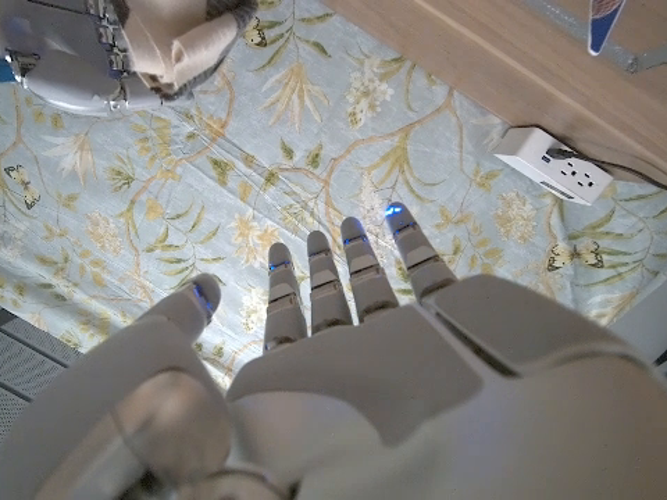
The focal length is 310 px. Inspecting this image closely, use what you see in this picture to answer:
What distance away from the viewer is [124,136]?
1.771 ft

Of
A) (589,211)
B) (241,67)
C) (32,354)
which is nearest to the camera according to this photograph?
(241,67)

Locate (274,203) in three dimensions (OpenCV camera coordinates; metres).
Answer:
(-0.114, -0.080, 0.574)

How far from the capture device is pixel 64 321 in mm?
636

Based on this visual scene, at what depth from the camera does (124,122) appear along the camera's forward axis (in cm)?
53.3

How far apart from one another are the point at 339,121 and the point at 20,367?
1677 mm

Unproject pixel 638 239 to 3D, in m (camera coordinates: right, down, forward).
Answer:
(0.496, -0.014, 0.582)

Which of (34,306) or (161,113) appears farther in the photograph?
(34,306)

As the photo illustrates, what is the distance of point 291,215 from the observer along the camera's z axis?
0.580 m

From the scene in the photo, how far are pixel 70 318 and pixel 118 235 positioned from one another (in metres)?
0.240

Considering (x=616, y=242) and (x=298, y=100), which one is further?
(x=616, y=242)

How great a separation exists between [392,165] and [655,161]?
1.016 ft

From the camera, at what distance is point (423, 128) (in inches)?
21.63

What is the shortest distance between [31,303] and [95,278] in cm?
18.3

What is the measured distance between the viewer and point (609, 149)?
1.460ft

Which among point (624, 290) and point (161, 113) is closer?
point (161, 113)

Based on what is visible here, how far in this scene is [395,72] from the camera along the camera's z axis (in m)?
0.527

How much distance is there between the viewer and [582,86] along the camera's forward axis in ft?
1.139

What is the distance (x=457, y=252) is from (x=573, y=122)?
0.792 feet

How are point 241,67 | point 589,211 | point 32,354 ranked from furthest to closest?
point 32,354 → point 589,211 → point 241,67

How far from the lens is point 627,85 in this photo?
1.021ft

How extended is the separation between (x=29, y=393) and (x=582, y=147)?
6.135 feet

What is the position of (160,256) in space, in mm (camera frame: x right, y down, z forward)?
(-360, 12, 599)
